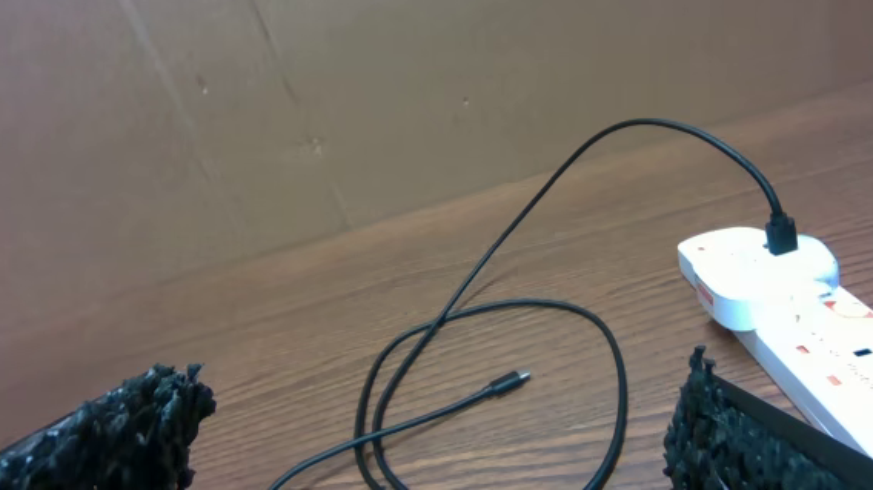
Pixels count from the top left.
**If the gripper shifted slightly left, as seen from its camera, would its distance to the white socket strip become smaller or larger?
[a] larger
[b] smaller**
[a]

**Is the left half of the image free of the connector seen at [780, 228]?
[a] no
[b] yes**
[b]

**Are both of these false from the camera's view: 'the white socket strip is left of the gripper' and 'the gripper is right of the white socket strip'?
[a] no
[b] yes**
[b]

**With respect to the connector, does a leftward slide of the gripper in the camera image move it away from it or toward it?
[a] away from it
[b] toward it**
[a]

